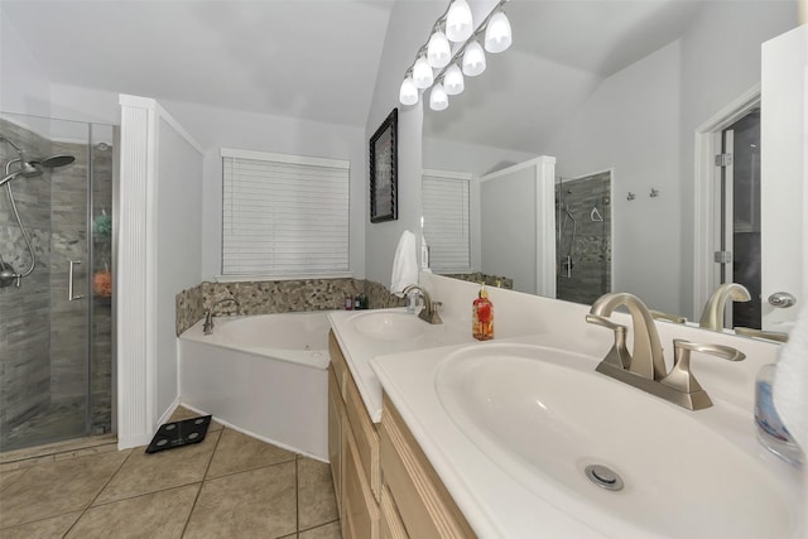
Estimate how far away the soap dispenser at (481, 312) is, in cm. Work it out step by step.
Endpoints: (483, 284), (482, 340)
True span ≈ 19.3 cm
Apparent span = √((483 - 482)² + (340 - 284)²) = 56 px
Focal length ≈ 300 px
Distance = focal length × true span / apparent span = 300 × 19.3 / 56 = 103.4 cm
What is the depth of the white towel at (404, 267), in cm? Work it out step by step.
Endpoints: (409, 230), (402, 296)
True span ≈ 36.6 cm
Apparent span = √((409 - 402)² + (296 - 230)²) = 66 px
Distance = focal length × true span / apparent span = 300 × 36.6 / 66 = 166.4 cm
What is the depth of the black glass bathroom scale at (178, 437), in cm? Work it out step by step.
Endpoints: (145, 452), (211, 416)
True span ≈ 43.5 cm
Apparent span = √((211 - 145)² + (452 - 416)²) = 75 px
Distance = focal length × true span / apparent span = 300 × 43.5 / 75 = 174.0 cm
